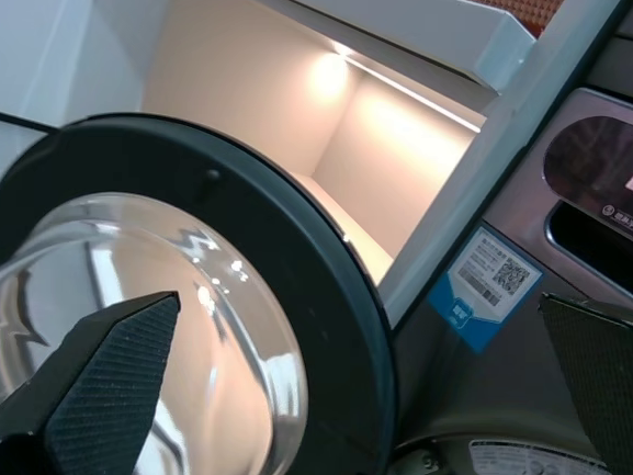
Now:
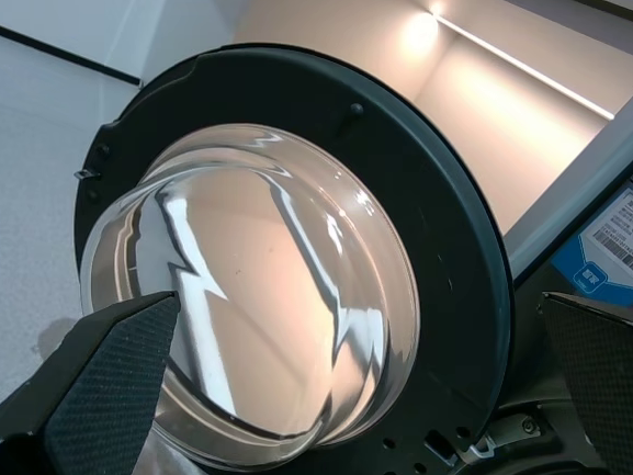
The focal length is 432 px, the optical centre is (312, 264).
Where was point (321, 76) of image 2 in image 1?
[178, 145]
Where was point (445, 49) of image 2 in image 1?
[356, 86]
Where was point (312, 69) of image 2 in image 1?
[168, 139]
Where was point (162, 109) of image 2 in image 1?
[32, 181]
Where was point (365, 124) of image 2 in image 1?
[224, 188]
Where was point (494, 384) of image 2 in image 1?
[382, 427]
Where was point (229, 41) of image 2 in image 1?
[139, 91]
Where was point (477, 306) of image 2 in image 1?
[354, 354]
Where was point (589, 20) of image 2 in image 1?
[431, 76]
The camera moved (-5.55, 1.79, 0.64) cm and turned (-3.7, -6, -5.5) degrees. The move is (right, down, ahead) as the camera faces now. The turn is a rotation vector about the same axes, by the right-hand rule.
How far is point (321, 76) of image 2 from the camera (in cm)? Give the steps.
In image 1: (178, 145)
Lens distortion: small
Corrected for the turn = (178, 145) rotated by (3.7, 6, 5.5) degrees = (237, 108)
Shift in x = 237 - 321 = -84 px
Pixels from centre = 237 - 312 = -75 px
Depth = (focal length × move right - pixels from centre × move ahead) / shift = (432 × (-5.55) - (-75) × 0.64) / (-84) = (-2397.6 - (-48)) / (-84) = -2349.6 / (-84) = 28.0 cm
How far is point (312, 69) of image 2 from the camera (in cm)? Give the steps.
In image 1: (168, 139)
Lens distortion: small
Corrected for the turn = (168, 139) rotated by (3.7, 6, 5.5) degrees = (228, 101)
Shift in x = 228 - 312 = -84 px
Pixels from centre = 228 - 312 = -84 px
Depth = (focal length × move right - pixels from centre × move ahead) / shift = (432 × (-5.55) - (-84) × 0.64) / (-84) = (-2397.6 - (-53.76)) / (-84) = -2343.84 / (-84) = 27.9 cm
